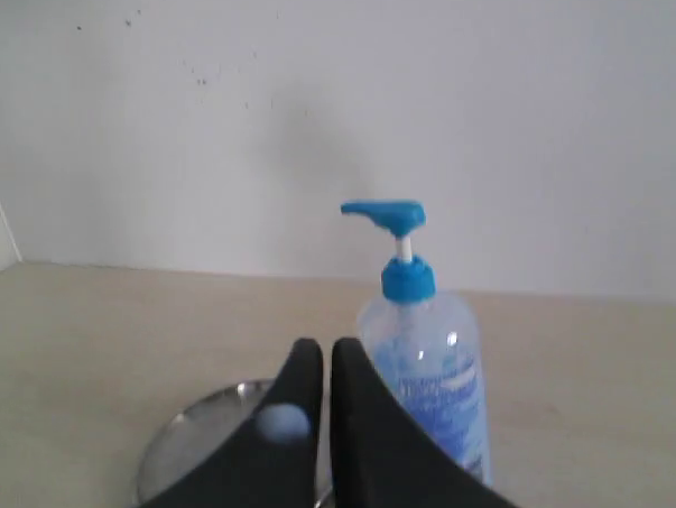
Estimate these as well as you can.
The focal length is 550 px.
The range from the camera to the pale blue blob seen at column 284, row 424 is 0.082 meters.
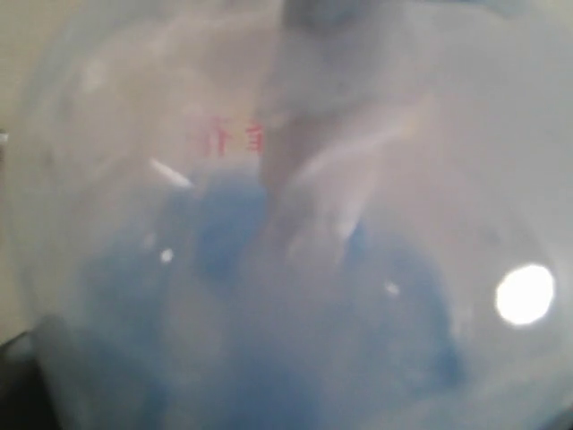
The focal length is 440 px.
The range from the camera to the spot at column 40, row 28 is 0.339 meters.
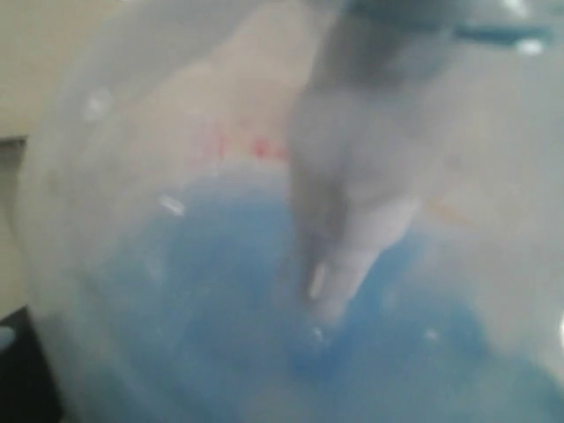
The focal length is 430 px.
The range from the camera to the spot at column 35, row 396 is 0.071 meters.
